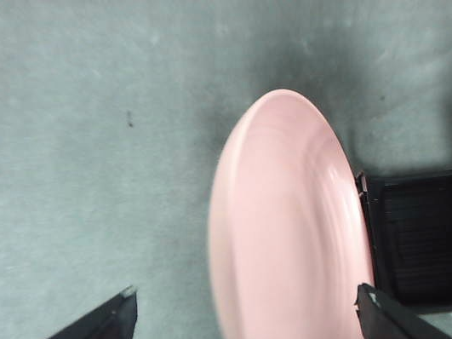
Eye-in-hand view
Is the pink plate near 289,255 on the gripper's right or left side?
Right, no doubt.

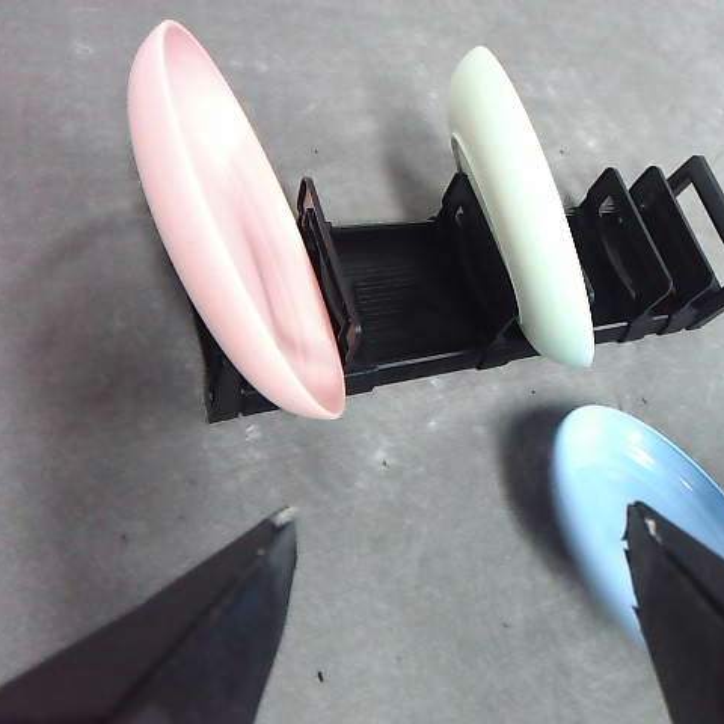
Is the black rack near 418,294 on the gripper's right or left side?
Left, no doubt.

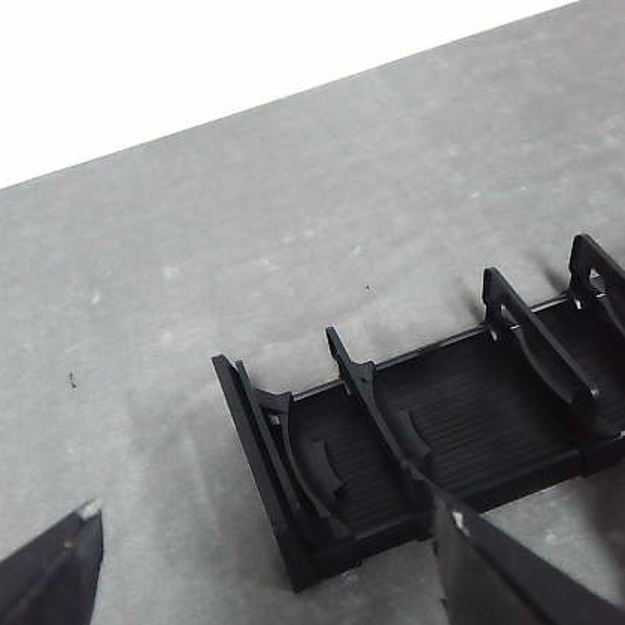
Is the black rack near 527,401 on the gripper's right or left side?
Right, no doubt.

